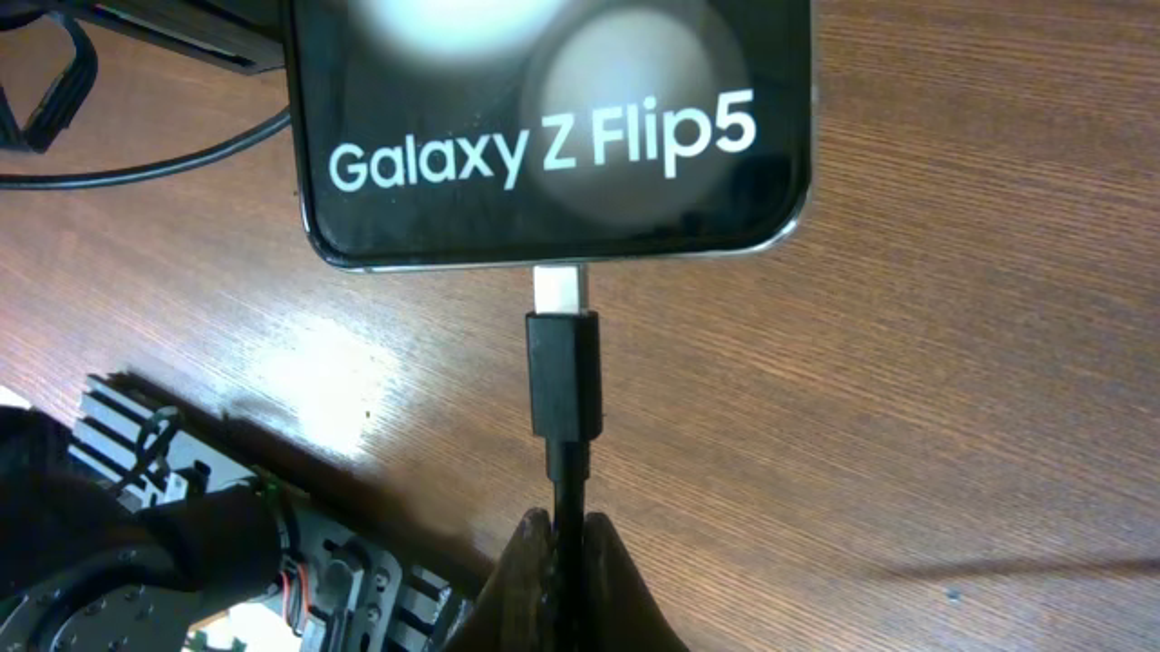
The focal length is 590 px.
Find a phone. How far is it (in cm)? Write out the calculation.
Location: (530, 133)
Edge pixels: (296, 135), (812, 135)
Span in pixels = 812 - 296 = 516 px
Physical span ≈ 6.7 cm
Depth = focal length · physical span / span in pixels = 590 · 6.7 / 516 = 7.7 cm
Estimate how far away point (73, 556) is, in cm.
22.3
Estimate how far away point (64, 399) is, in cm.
45.8
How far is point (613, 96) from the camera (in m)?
0.07
